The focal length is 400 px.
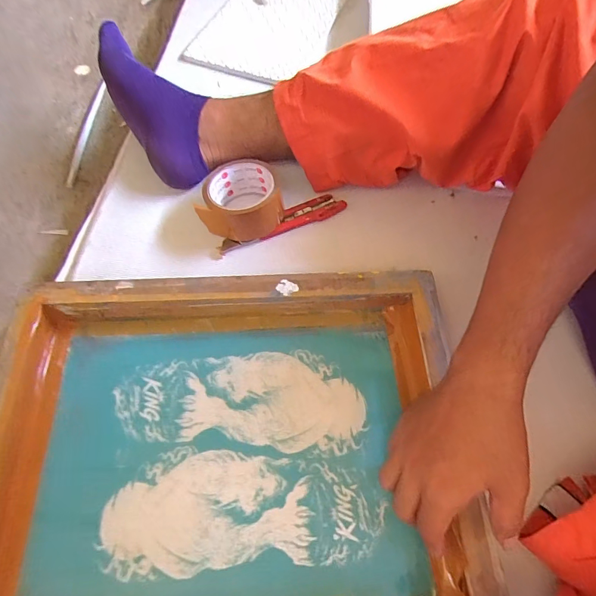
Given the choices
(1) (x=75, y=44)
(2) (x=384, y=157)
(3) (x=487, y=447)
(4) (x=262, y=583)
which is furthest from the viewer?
(1) (x=75, y=44)

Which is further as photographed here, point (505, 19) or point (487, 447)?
point (505, 19)

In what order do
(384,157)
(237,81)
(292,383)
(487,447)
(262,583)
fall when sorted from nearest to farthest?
(487,447)
(262,583)
(292,383)
(384,157)
(237,81)

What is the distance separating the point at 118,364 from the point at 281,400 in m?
0.179

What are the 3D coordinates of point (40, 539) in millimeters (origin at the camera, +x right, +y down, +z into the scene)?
(-230, 215, 358)

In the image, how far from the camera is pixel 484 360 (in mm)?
298

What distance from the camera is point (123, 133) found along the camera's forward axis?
67.0cm

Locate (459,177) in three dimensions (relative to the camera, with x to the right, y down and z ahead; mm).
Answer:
(191, -143, 476)

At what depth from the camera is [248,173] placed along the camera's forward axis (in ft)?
1.682

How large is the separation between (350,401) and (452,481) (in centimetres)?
14.3

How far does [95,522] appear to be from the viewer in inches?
14.32

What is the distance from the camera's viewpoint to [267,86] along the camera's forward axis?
64.5 centimetres

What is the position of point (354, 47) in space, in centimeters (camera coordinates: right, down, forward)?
(6.4, -28.5, 45.5)

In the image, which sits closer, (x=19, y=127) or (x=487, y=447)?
(x=487, y=447)

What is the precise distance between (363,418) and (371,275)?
15.5 centimetres

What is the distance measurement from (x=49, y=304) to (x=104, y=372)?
3.59 inches

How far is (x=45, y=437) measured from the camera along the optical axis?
39.6cm

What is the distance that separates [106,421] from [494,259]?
39.2cm

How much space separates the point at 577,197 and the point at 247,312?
324 millimetres

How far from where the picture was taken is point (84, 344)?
0.436 metres

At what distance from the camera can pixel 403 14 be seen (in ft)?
2.350

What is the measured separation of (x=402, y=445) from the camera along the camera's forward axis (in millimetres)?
335

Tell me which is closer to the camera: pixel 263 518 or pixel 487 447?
pixel 487 447
